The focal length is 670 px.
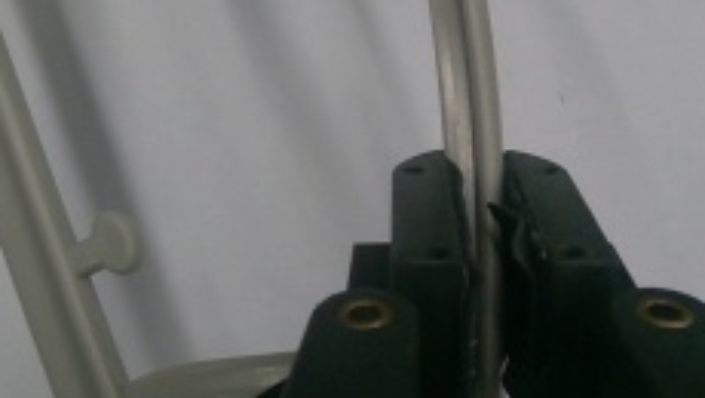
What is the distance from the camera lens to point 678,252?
25.7 centimetres

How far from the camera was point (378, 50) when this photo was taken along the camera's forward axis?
0.232 meters

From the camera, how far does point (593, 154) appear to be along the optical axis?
25.6 centimetres

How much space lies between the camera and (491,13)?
25.8cm

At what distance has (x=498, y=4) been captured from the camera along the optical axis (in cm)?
26.1

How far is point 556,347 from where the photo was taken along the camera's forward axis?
0.256ft

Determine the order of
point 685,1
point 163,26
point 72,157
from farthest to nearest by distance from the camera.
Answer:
point 685,1, point 163,26, point 72,157

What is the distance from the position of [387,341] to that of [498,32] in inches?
8.32

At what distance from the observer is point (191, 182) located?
0.195 metres

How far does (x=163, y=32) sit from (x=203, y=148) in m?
0.039

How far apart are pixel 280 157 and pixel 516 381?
0.439 ft

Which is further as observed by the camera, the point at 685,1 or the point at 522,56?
the point at 685,1

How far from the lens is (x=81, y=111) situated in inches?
7.48

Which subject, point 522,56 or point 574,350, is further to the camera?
point 522,56

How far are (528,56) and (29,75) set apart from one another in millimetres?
175

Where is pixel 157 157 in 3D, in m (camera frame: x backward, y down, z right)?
(-0.194, -0.012, -0.054)

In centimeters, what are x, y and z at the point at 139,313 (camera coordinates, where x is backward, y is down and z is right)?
(-18.1, 3.0, -5.5)

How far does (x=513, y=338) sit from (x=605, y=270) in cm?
1.7

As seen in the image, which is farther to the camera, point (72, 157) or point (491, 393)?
point (72, 157)

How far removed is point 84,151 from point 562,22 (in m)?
0.192

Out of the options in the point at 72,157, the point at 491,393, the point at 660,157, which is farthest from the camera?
the point at 660,157

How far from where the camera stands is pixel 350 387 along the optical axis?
0.063 metres

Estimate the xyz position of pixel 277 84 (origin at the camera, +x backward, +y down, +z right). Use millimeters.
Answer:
(-214, -37, -23)
